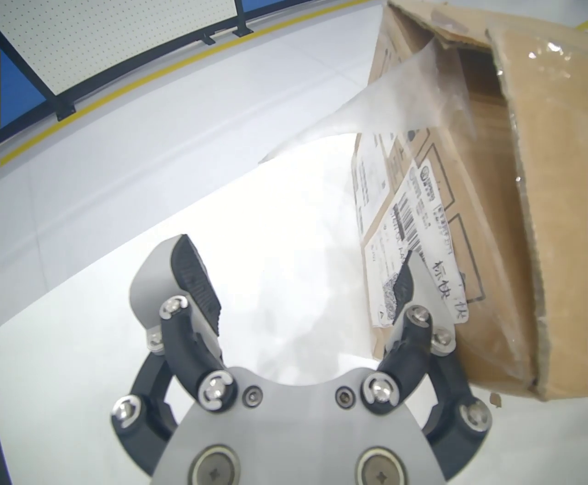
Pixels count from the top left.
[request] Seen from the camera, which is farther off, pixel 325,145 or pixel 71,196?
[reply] pixel 71,196
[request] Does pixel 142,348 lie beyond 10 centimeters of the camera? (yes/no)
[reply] yes
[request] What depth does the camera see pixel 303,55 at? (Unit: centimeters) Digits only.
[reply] 159.9
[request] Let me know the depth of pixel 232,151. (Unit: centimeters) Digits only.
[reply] 122.0
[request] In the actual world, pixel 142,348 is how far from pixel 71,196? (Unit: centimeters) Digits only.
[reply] 147.8
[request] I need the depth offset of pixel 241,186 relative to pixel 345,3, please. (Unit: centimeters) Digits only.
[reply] -168.9
